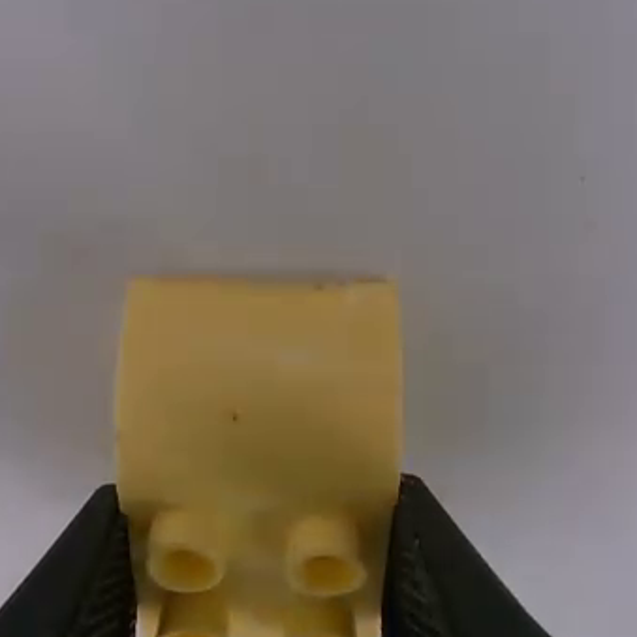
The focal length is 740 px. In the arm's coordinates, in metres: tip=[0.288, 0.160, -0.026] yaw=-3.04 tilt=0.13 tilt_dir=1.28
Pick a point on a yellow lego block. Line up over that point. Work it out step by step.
Yellow lego block: pixel (258, 395)
Where the gripper would land: (259, 455)
Error right in the image ≈ 0.001 m
Error up in the image ≈ 0.021 m
Image right, in the arm's axes = (cos(yaw), sin(yaw)) = (cos(-3.04), sin(-3.04)) = (-0.995, -0.101)
Image up, in the arm's axes = (-sin(yaw), cos(yaw)) = (0.101, -0.995)
Move = error right · image right + error up · image up = 0.001 · (-0.995, -0.101) + 0.021 · (0.101, -0.995) = (0.001, -0.021) m
Goal = tip + move = (0.288, 0.160) + (0.001, -0.021) = (0.289, 0.139) m
Distance to move = √(0.001² + (-0.021)²) = 0.021 m
Lined up already (within 0.02 m)? 0.021 ≥ 0.02, so no
